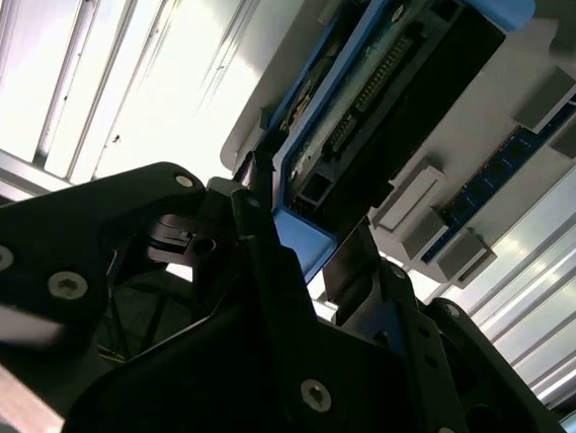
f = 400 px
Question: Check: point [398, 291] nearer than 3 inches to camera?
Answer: No

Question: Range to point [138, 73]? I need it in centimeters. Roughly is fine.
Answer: 25 centimeters

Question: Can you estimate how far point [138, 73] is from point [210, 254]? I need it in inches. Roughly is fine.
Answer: 7 inches

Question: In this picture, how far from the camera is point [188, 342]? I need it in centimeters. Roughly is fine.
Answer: 7 centimeters

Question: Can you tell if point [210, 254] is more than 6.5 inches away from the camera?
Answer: No

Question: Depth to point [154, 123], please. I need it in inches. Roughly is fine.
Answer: 10 inches

